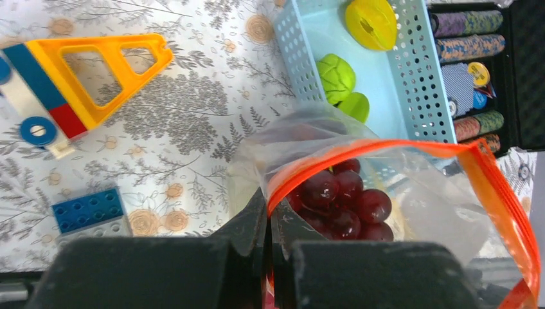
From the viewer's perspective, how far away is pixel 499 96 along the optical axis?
21.69 inches

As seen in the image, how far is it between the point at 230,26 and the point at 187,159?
7.42 inches

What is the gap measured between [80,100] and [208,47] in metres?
0.164

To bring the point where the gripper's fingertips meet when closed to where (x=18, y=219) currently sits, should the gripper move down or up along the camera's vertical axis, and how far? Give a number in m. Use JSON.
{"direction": "down", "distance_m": 0.048}

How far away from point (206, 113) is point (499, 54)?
579 millimetres

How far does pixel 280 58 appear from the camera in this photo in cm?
40.0

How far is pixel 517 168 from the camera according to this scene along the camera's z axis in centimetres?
62.9

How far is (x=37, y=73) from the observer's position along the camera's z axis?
0.262 m

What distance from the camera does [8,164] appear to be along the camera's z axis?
0.952 feet

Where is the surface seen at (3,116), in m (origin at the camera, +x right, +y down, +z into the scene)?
(-0.283, -0.043, 0.287)

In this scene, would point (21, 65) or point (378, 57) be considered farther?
point (378, 57)

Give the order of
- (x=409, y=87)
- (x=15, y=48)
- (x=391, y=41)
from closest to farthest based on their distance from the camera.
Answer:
1. (x=15, y=48)
2. (x=391, y=41)
3. (x=409, y=87)

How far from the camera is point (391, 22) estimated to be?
1.301 ft

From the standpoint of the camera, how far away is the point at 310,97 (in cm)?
36.0

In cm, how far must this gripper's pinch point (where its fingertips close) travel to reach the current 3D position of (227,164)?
23.8

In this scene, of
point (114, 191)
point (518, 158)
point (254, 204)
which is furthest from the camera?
point (518, 158)

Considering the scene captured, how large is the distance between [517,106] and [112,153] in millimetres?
729

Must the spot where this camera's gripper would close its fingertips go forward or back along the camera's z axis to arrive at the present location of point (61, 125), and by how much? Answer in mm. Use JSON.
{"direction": "forward", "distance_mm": 121}

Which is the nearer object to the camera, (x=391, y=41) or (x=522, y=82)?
(x=391, y=41)

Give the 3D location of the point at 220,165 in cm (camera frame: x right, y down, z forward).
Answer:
(-7.3, 1.0, 37.5)

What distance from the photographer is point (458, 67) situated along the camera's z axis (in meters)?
0.504

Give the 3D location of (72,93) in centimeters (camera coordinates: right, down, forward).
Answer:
(-20.3, -6.5, 27.6)

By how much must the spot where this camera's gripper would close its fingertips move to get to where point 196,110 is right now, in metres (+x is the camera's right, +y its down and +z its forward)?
(-0.098, -0.080, 0.211)

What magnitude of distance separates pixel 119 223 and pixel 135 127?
0.372 feet

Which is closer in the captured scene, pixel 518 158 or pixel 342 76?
pixel 342 76

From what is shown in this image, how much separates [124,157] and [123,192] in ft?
0.138

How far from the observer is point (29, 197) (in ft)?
0.977
